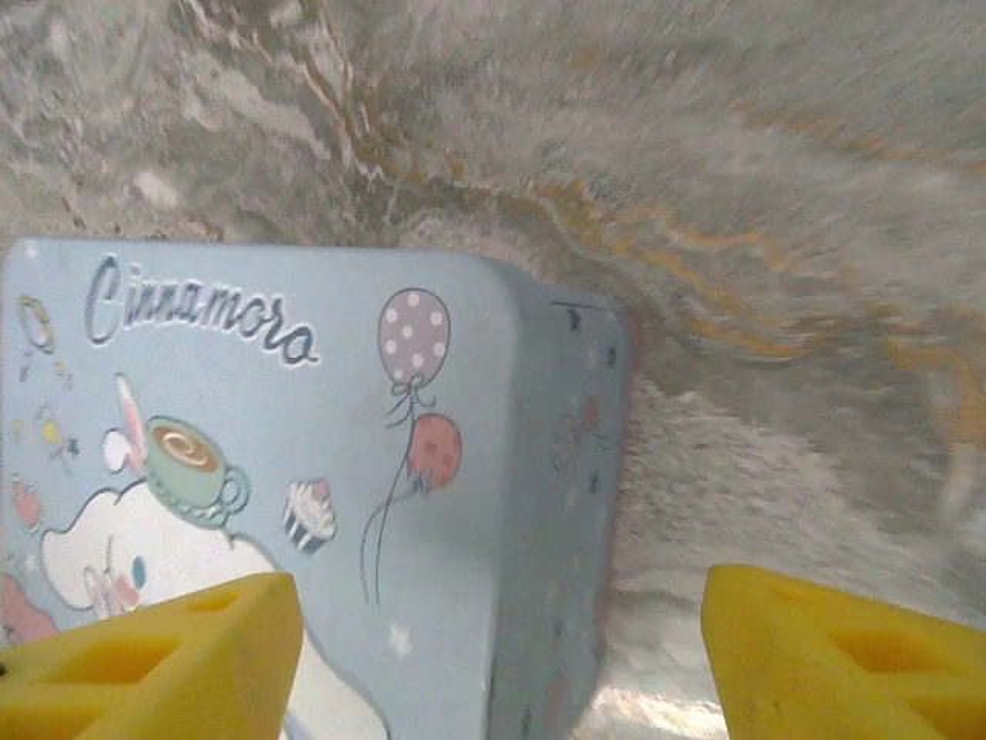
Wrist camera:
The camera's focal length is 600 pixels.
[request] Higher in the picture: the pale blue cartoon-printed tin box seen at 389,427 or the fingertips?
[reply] the pale blue cartoon-printed tin box seen at 389,427
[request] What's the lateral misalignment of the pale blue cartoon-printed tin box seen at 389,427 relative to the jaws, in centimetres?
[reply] 2.0 left
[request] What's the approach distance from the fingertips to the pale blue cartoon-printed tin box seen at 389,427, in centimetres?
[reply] 2.4
